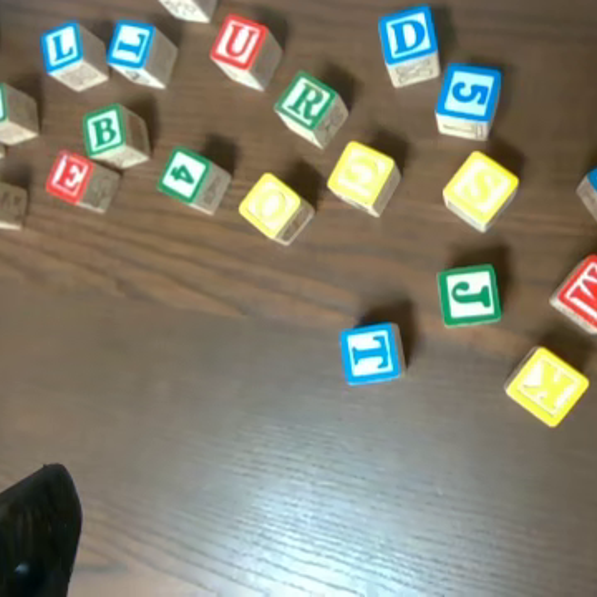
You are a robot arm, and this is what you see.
- To get the green-R wooden cube at (196, 181) out of the picture by the shortest sideways route, do I slide it left or right?
- left
- Which thirds line would the green-R wooden cube at (196, 181) have to cross the centre of the frame to reach: right or left?
- right
- If the centre marker had to be moved to sit on the yellow block at (483, 184), should the marker go left or right?
- right
- In an unaltered print of this photo, which half, left or right, should you tell a friend to check for the yellow block at (483, 184)?
- right
